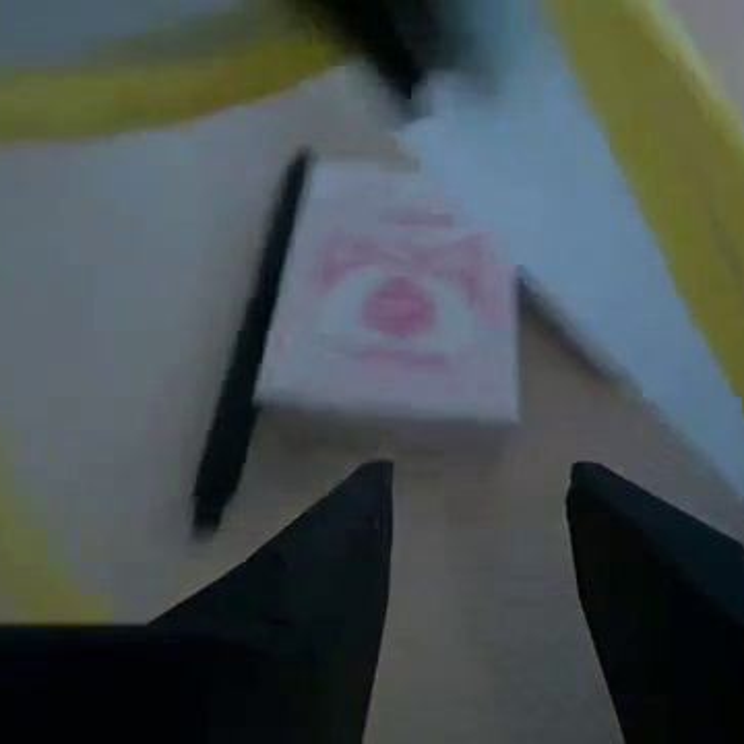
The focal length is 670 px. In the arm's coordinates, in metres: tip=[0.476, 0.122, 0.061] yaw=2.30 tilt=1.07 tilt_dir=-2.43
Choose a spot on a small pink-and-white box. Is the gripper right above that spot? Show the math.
Small pink-and-white box: pixel (393, 304)
Spot straight below the gripper: (448, 633)
Error right in the image: about -0.015 m
Error up in the image: about 0.097 m
Image right, in the arm's axes = (cos(yaw), sin(yaw)) = (cos(2.30), sin(2.30)) = (-0.666, 0.746)
Image up, in the arm's axes = (-sin(yaw), cos(yaw)) = (-0.746, -0.666)
Move = error right * image right + error up * image up = -0.015 * (-0.666, 0.746) + 0.097 * (-0.746, -0.666) = (-0.062, -0.076) m
New position = tip + move = (0.476, 0.122) + (-0.062, -0.076) = (0.414, 0.046) m
Length of the move = sqrt((-0.062)^2 + (-0.076)^2) = 0.098 m
Lined up (within 0.02 m)? 0.098 >= 0.02, so no
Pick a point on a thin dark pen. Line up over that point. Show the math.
Thin dark pen: pixel (246, 354)
Spot straight below the gripper: (448, 633)
Error right in the image: about -0.060 m
Error up in the image: about 0.082 m
Image right, in the arm's axes = (cos(yaw), sin(yaw)) = (cos(2.30), sin(2.30)) = (-0.666, 0.746)
Image up, in the arm's axes = (-sin(yaw), cos(yaw)) = (-0.746, -0.666)
Move = error right * image right + error up * image up = -0.060 * (-0.666, 0.746) + 0.082 * (-0.746, -0.666) = (-0.021, -0.099) m
New position = tip + move = (0.476, 0.122) + (-0.021, -0.099) = (0.455, 0.023) m
Length of the move = sqrt((-0.021)^2 + (-0.099)^2) = 0.101 m
Lined up before the move (within 0.02 m)? 0.101 >= 0.02, so no
